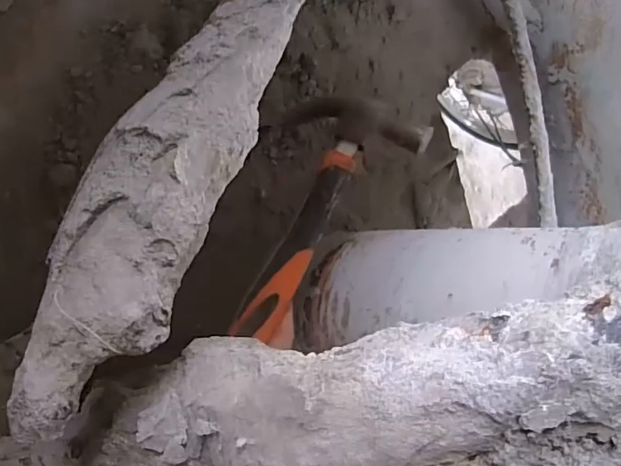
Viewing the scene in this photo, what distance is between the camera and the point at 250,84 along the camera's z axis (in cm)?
17.6

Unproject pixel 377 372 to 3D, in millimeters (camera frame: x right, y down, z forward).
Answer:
(18, 37, 133)

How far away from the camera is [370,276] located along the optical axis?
40.0 cm

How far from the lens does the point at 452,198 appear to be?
0.754 m

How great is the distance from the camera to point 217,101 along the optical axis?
0.166 meters

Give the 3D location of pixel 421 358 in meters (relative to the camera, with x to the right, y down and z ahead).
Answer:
(0.030, 0.033, 0.132)

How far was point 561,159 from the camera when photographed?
0.951 m

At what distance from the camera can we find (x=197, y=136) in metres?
0.159

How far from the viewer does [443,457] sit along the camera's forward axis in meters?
0.127

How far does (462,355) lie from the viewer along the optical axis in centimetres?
12.7

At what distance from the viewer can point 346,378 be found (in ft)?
0.444
